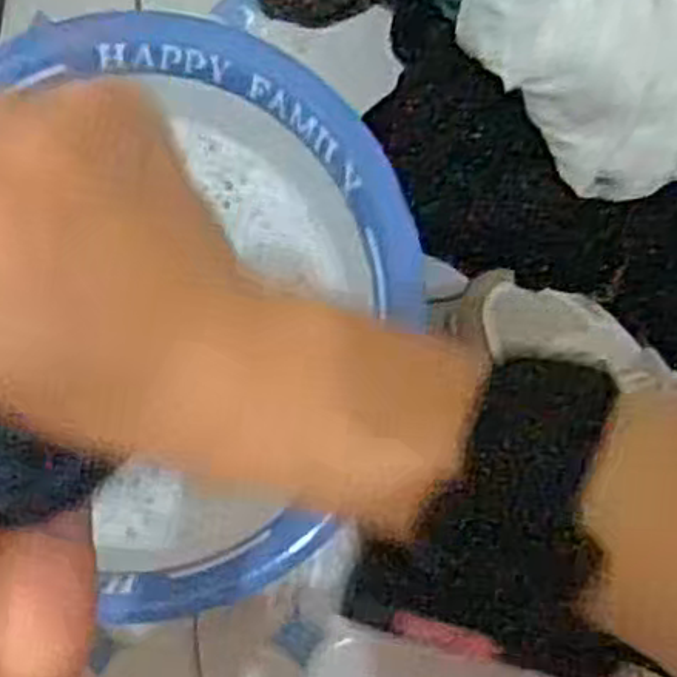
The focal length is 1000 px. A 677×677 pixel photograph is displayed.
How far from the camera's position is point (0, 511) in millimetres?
231

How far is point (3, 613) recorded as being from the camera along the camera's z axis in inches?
8.25

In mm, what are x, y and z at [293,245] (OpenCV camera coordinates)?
(-32, -60, 686)

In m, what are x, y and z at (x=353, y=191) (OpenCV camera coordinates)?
(0.006, -0.085, 0.619)

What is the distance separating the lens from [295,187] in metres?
0.684

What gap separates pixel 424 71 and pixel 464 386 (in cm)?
48.4

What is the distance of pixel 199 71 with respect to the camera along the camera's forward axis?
0.626m

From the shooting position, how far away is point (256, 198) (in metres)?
0.682

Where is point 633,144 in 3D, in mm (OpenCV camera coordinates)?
(147, -96, 559)

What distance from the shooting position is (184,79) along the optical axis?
2.122ft

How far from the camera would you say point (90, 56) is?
2.024ft

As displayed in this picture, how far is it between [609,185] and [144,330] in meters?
0.426

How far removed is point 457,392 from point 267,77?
1.475 feet

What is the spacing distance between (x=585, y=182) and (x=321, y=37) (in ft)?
0.778

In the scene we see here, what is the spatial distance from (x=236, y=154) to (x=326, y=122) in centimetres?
8.7

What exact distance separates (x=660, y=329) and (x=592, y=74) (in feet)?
0.714

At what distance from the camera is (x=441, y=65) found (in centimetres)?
65.8

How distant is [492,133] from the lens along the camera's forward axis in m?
0.673
